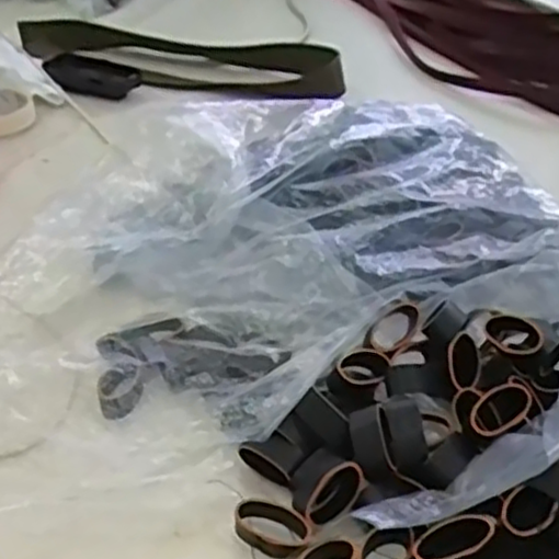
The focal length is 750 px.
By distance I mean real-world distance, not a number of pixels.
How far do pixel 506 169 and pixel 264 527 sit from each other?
40.4 centimetres

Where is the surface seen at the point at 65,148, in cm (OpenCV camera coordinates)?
(-21.1, -12.7, 78.4)

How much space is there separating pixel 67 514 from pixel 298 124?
0.391 m

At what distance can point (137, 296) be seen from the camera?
53.3 centimetres

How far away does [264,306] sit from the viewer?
0.499m

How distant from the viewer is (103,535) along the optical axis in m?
0.389

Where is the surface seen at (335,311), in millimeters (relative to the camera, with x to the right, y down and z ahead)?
(38, 22, 494)

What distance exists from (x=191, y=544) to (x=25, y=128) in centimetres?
55.2

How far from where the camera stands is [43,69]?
87.4 centimetres

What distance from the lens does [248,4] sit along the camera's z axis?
1.305 metres

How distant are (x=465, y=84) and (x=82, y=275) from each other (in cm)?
56.3

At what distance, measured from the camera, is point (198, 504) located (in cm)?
40.6

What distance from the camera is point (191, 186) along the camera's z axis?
556 millimetres

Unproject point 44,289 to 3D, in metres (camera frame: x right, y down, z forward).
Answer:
(-0.146, 0.008, 0.484)

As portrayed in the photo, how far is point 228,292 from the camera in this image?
51.8cm

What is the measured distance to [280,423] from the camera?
0.411m

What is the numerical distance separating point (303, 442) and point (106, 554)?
0.393 ft

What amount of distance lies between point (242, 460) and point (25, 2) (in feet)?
3.122
